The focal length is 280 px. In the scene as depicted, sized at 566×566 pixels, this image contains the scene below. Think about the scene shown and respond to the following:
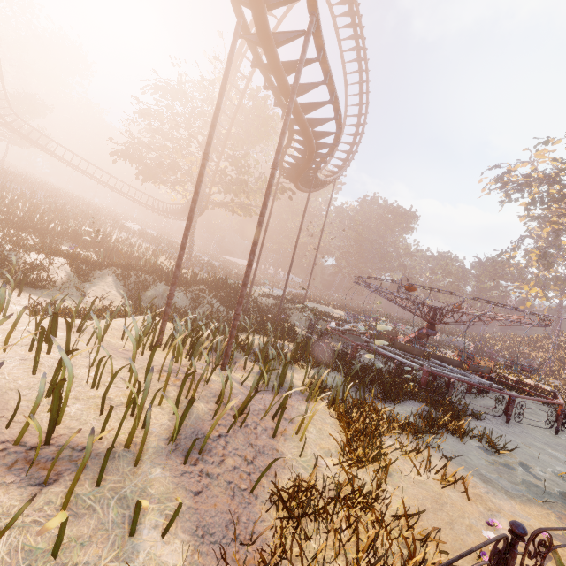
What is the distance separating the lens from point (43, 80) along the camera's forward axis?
61438 millimetres

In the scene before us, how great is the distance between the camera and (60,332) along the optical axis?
5.99m

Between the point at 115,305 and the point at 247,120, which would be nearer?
the point at 115,305

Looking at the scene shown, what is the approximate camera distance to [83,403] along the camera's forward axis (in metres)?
4.41

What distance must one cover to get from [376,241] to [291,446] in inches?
2987

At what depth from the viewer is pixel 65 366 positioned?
415 centimetres

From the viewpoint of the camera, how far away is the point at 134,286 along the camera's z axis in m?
14.6

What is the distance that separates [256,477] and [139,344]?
410 cm

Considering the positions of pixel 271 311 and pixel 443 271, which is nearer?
pixel 271 311

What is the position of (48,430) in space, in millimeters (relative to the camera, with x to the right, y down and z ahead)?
(-2778, 1742, 3348)

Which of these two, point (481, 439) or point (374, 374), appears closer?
point (481, 439)

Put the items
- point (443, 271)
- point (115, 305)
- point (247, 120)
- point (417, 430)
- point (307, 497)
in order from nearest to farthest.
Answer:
point (307, 497), point (417, 430), point (115, 305), point (247, 120), point (443, 271)

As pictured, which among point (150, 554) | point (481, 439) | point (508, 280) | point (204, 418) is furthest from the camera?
point (508, 280)

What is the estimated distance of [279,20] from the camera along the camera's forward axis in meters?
17.2

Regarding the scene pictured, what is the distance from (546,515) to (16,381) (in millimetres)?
9310

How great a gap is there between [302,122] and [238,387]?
912 cm

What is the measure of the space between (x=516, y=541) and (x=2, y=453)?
5600mm

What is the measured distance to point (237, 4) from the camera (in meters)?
7.51

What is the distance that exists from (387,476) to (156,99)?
109 ft

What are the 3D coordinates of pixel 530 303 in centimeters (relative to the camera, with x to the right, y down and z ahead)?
(3518, 296, 4028)

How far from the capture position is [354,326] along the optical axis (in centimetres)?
2191

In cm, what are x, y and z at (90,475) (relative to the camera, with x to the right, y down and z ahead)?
(-217, 217, 319)

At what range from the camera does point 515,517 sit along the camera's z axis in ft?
15.9
